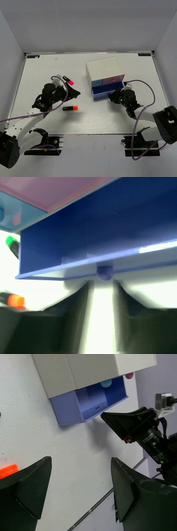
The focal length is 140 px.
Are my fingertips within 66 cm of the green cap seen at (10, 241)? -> yes
